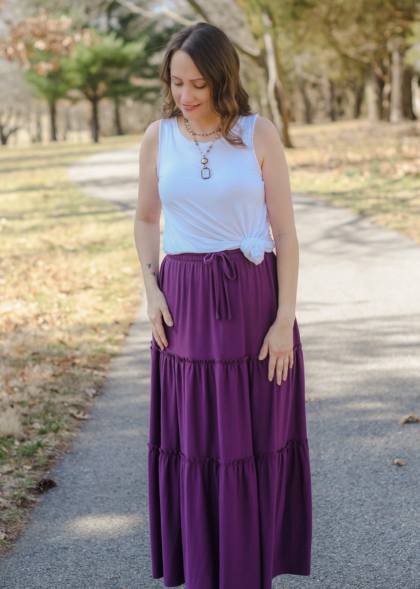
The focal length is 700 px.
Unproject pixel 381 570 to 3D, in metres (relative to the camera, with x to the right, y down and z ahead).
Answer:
(0.70, 1.13, 2.85)

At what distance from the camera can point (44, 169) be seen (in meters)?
22.9

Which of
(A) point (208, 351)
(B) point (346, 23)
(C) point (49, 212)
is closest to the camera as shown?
(A) point (208, 351)

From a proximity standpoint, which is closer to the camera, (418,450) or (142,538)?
(142,538)

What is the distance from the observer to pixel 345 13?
1991cm

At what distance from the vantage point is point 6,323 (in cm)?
677

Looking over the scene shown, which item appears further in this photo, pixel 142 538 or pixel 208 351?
pixel 142 538

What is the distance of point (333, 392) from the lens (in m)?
4.75

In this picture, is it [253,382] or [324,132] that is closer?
[253,382]

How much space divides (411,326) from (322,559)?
3.35 meters

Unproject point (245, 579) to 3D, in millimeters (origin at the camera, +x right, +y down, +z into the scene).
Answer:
(124, 985, 2406)

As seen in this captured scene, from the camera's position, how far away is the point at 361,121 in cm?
3936

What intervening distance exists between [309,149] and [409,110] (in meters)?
11.7

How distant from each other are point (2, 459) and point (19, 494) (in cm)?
45

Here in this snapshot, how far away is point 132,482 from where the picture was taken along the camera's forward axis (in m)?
3.77

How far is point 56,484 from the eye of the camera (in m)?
3.78

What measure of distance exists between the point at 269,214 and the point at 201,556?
3.98 feet

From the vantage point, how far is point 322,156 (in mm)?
18795

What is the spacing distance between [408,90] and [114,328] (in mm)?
27981

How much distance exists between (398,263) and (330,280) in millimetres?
921

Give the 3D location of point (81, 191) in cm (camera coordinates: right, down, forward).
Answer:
(-305, -243, 1661)

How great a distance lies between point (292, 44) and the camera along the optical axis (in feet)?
78.9

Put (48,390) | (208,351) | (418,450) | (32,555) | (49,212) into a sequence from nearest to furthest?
1. (208,351)
2. (32,555)
3. (418,450)
4. (48,390)
5. (49,212)
